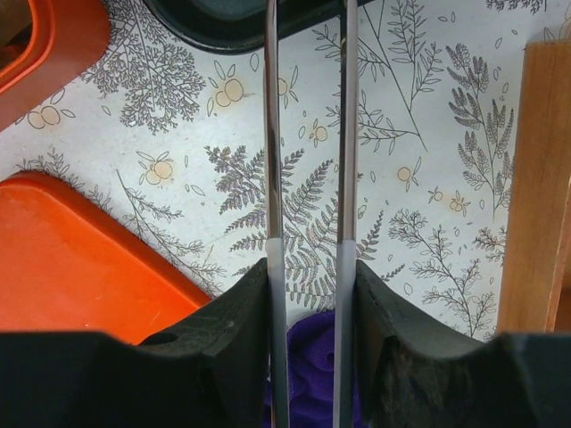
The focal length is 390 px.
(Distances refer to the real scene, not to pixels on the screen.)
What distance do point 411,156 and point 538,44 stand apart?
0.279ft

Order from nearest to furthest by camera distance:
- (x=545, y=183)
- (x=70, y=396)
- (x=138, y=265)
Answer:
(x=70, y=396) < (x=545, y=183) < (x=138, y=265)

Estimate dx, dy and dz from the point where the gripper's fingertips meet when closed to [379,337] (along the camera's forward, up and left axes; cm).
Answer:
(-7.3, -0.5, -0.8)

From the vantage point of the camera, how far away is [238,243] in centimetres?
24.2

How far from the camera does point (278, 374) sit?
0.117 meters

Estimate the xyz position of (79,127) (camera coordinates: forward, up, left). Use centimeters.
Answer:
(21.2, 4.6, 10.8)

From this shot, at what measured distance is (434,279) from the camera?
257 millimetres

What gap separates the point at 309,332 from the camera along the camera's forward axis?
26.0cm

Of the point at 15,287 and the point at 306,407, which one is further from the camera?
the point at 306,407

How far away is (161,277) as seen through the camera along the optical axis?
239mm

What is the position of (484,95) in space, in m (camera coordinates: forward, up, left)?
(0.210, 0.067, -0.112)

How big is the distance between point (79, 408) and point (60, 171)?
21.9 centimetres

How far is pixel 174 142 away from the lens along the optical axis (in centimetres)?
21.6

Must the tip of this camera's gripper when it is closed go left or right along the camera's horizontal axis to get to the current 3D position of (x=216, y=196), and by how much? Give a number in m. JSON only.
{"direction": "left", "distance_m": 0.050}

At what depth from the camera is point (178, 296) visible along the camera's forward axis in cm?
24.4

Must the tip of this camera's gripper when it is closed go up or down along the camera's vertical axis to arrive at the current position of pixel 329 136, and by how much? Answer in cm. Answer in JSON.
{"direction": "up", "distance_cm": 6.3}

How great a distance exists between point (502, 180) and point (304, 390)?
0.188 metres

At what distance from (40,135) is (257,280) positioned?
0.166 m

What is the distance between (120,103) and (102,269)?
9.8 cm

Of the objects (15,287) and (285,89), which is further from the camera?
(15,287)

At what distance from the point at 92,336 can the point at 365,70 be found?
0.198 metres

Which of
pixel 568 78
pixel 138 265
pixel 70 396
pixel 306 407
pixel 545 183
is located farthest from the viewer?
pixel 306 407

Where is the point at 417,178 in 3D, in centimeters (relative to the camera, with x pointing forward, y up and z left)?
(22.8, 2.1, -8.0)

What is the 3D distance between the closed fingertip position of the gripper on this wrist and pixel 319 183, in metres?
0.088

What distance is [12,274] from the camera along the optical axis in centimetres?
23.6

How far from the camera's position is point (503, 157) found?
0.735ft

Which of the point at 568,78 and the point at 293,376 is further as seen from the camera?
the point at 293,376
